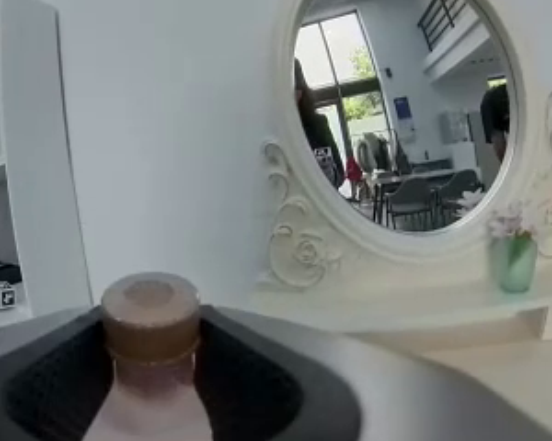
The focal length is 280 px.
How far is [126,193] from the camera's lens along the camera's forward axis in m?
0.713

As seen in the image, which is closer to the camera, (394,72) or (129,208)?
(394,72)

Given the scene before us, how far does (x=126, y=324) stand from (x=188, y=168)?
1.995ft

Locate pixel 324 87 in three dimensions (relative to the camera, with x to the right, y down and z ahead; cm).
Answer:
(11.5, -26.9, 57.1)

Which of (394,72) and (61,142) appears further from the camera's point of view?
(61,142)

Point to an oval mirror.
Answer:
(405, 114)

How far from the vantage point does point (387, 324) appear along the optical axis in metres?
0.543

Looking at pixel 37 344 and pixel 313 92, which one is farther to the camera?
pixel 313 92

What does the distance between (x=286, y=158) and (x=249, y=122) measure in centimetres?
11.7

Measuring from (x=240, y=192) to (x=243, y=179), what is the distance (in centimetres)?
3.1

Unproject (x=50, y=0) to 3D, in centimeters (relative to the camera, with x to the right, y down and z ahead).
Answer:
(-79.3, -85.8, 61.3)

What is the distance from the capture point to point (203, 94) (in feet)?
1.950

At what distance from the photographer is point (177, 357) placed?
9.5 cm

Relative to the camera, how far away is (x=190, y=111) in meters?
0.611

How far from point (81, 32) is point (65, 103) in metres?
0.265

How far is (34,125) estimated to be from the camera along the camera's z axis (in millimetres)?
594

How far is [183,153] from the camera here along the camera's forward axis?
0.642m

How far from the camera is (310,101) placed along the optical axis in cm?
56.7
